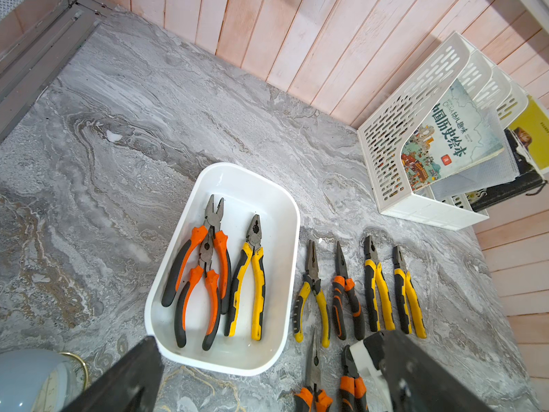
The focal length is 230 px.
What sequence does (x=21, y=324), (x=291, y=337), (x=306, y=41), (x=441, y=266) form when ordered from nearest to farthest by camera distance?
(x=21, y=324) < (x=291, y=337) < (x=306, y=41) < (x=441, y=266)

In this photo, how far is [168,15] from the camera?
487 millimetres

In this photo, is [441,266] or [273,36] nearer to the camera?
[273,36]

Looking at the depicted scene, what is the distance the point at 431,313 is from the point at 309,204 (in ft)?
1.12

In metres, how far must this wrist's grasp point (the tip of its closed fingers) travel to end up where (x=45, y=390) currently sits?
0.22

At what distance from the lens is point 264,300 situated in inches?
13.35

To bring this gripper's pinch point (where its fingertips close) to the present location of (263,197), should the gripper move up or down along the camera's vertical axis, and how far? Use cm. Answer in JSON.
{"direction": "up", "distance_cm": 6.6}

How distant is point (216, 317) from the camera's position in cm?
29.2

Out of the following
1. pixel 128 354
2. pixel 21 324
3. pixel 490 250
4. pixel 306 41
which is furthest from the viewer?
pixel 490 250

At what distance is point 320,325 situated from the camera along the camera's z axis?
0.37 m

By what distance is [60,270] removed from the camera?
0.26 m

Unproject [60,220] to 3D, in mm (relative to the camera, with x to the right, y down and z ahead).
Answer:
(-263, 17, 280)

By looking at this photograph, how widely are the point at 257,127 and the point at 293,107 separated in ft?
0.46

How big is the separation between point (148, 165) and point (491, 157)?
25.14 inches

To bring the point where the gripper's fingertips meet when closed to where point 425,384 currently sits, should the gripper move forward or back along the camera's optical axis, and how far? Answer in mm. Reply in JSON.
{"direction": "back", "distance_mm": 27}

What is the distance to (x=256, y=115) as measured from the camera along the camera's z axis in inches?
20.25

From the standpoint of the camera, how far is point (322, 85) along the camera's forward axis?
1.964 feet

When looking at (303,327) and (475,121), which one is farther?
(475,121)

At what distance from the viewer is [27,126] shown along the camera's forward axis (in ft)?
1.01

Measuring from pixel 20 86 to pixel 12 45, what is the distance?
2.90 inches

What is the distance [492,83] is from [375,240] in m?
0.41

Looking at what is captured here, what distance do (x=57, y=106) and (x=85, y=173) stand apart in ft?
0.37

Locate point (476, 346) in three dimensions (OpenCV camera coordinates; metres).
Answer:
(0.447, 0.291, 0.507)

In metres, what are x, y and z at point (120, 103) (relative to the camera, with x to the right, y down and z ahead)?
(-0.255, -0.159, 0.383)

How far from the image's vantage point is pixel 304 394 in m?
0.30

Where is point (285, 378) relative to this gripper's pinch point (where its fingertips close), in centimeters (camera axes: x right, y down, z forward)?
(1.6, 17.1, 22.0)

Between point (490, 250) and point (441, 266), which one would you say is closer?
point (441, 266)
